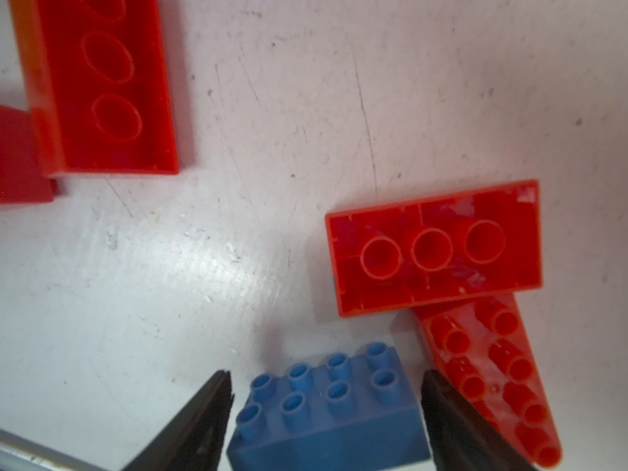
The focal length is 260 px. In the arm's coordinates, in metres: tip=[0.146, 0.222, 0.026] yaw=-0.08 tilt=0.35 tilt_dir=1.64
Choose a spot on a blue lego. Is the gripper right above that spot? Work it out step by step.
Blue lego: pixel (329, 420)
Spot straight below the gripper: (321, 384)
Gap right in the picture ≈ 0.002 m
Gap up in the picture ≈ -0.005 m
Picture right, in the arm's axes = (cos(yaw), sin(yaw)) = (cos(-0.08), sin(-0.08)) = (0.997, -0.080)
Picture up, in the arm's axes = (-sin(yaw), cos(yaw)) = (0.080, 0.997)
Move = gap right * picture right + gap up * picture up = 0.002 * (0.997, -0.080) + (-0.005) * (0.080, 0.997) = (0.002, -0.005) m
New position = tip + move = (0.146, 0.222) + (0.002, -0.005) = (0.148, 0.217) m
Length of the move = sqrt(0.002^2 + (-0.005)^2) = 0.005 m
Lined up (within 0.02 m)? 0.005 < 0.02, so yes
